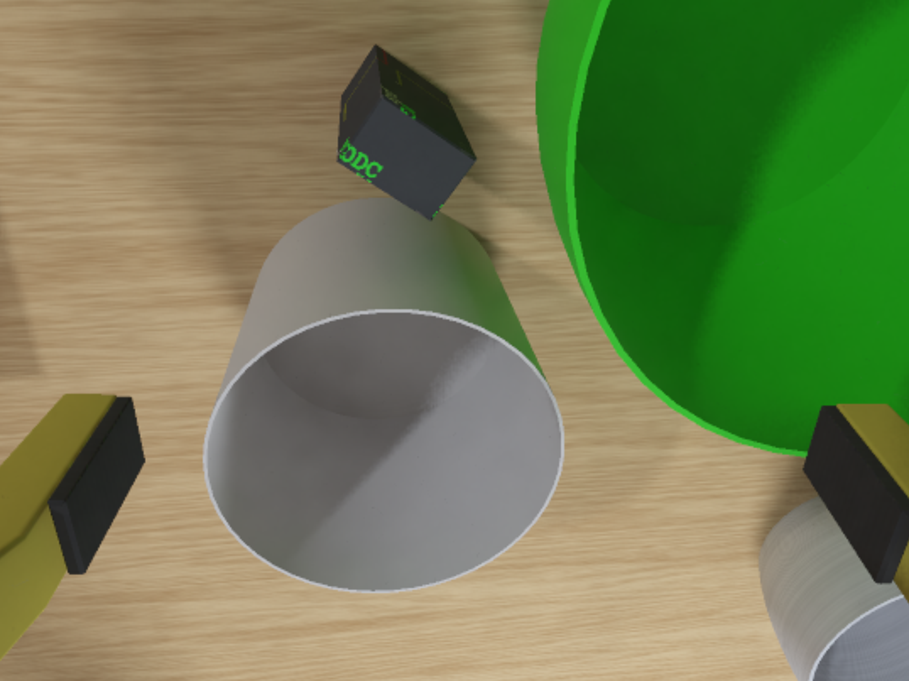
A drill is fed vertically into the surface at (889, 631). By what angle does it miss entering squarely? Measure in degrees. 80 deg.
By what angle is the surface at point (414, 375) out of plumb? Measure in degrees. 90 deg.
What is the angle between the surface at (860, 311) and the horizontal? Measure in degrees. 79 deg.
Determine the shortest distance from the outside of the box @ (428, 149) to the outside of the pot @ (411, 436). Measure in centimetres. 2.3 centimeters.
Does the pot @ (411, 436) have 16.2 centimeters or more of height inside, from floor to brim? No.
